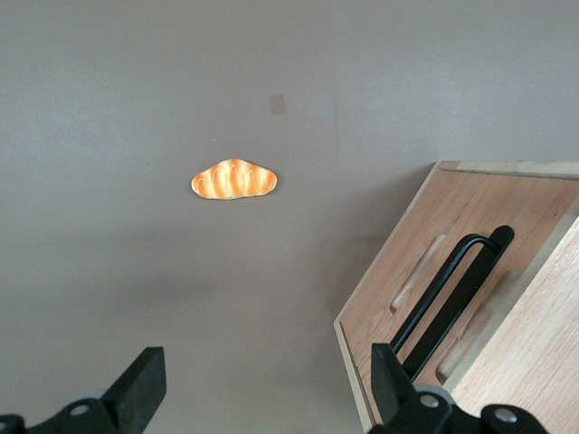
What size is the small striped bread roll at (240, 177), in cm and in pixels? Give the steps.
Real size ≈ 13.2 cm
Edges: (191, 184), (274, 173)
Size in pixels = √((274 − 191)² + (184 − 173)²) = 84 px
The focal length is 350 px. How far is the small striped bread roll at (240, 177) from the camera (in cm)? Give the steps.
Depth = focal length × real size ÷ size in pixels = 350 × 13.2 ÷ 84 = 55.0 cm
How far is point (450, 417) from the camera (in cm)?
9.6
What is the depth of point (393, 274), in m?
0.52
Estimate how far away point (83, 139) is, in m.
0.56
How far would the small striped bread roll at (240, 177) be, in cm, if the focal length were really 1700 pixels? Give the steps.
Depth = focal length × real size ÷ size in pixels = 1700 × 13.2 ÷ 84 = 267.1 cm
